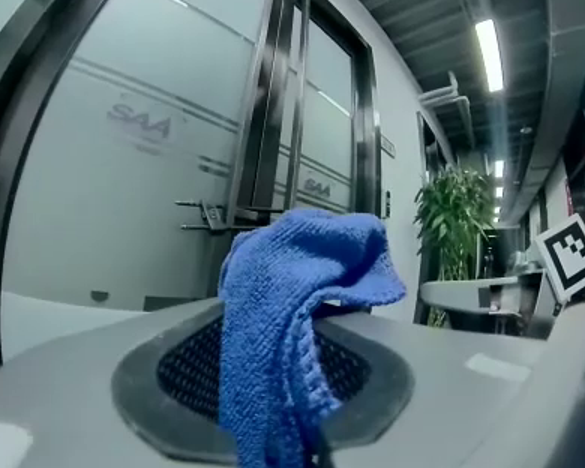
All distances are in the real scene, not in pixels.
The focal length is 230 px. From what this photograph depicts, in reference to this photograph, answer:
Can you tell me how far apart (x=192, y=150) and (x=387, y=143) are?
1437 millimetres

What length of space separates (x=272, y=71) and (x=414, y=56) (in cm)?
250.7

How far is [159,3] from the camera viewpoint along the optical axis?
441 millimetres

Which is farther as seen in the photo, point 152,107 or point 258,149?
point 258,149

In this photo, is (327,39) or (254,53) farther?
(327,39)

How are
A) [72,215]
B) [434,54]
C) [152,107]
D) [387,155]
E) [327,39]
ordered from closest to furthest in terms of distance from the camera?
1. [72,215]
2. [152,107]
3. [327,39]
4. [387,155]
5. [434,54]

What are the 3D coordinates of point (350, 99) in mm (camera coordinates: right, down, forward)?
(398, -841, 1288)

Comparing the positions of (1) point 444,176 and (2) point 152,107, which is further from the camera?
(1) point 444,176

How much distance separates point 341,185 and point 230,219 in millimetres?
758

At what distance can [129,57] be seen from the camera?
430 millimetres

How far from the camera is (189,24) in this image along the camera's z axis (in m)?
0.536

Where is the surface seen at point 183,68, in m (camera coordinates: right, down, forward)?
(-0.347, -0.538, 0.557)

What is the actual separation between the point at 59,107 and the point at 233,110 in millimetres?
557

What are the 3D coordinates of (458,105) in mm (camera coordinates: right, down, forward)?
(2356, -1618, 2507)

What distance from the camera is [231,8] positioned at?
0.641 meters

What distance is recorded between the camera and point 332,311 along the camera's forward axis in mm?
102

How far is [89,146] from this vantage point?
41.0 cm

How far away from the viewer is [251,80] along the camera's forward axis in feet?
2.285

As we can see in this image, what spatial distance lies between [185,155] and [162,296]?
432 millimetres

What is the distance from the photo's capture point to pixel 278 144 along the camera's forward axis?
86.2 cm

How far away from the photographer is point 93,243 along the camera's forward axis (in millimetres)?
450

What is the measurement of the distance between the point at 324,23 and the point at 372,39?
736 mm

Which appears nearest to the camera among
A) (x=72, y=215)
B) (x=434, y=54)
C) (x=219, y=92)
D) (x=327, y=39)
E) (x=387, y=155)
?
(x=72, y=215)
